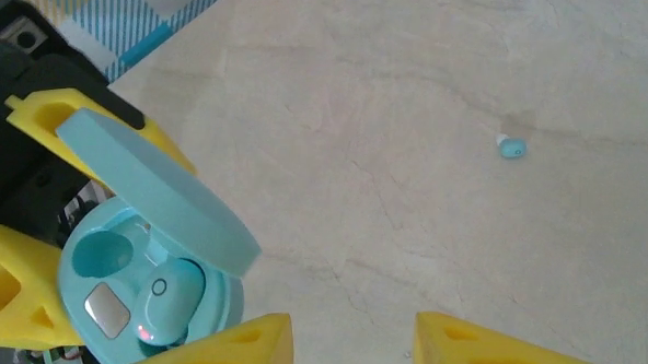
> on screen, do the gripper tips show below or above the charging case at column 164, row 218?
below
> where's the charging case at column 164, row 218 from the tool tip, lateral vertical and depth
1.5 inches left; 1.1 inches up; 0.1 inches forward
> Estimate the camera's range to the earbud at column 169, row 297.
4.1 inches
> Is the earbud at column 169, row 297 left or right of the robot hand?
left
